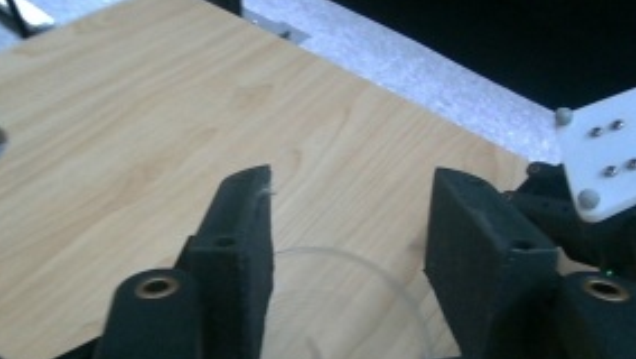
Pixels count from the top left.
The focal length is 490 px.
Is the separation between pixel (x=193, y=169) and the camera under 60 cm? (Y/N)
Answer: Y
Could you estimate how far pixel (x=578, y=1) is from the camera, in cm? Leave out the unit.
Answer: 97.6
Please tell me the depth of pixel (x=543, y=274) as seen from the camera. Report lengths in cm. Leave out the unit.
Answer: 7.6
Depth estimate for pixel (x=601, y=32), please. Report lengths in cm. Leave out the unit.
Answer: 98.0
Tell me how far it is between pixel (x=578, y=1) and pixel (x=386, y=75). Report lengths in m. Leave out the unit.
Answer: 0.521
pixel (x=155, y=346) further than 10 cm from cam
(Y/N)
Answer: N
